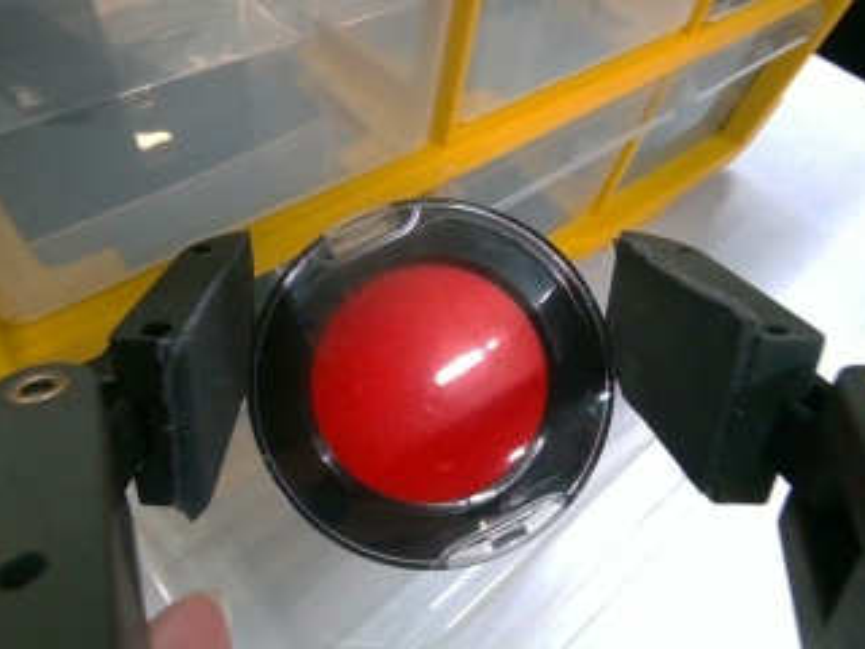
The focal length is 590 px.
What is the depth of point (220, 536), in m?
0.216
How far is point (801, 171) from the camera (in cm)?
37.6
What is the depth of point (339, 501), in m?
0.085
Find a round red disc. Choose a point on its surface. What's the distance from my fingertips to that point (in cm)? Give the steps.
Where the fingertips would meet: pixel (420, 299), depth ≈ 10.8 cm
Round red disc: pixel (428, 371), depth ≈ 8.8 cm
Forward = object depth - fingertip depth = 8.8 - 10.8 = -2.0 cm
Right of the fingertips ≈ 0.0 cm
Down from the fingertips ≈ 1.2 cm
Straight-line distance = sqrt(forward^2 + right^2 + down^2) = sqrt((-2.0)^2 + 0.0^2 + 1.2^2) = 2.3 cm
